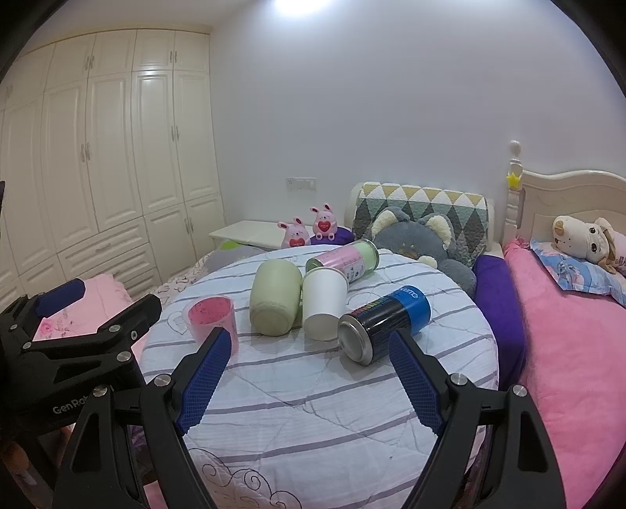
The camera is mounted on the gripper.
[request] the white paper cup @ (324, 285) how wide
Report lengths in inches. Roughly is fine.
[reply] 2 inches
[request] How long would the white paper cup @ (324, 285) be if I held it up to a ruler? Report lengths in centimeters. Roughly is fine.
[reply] 11 centimeters
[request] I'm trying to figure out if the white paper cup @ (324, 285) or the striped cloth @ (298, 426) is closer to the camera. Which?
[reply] The striped cloth
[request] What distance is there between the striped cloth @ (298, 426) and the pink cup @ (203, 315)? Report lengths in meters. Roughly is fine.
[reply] 0.18 meters
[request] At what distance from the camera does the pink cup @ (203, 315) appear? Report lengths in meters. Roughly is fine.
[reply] 0.29 meters
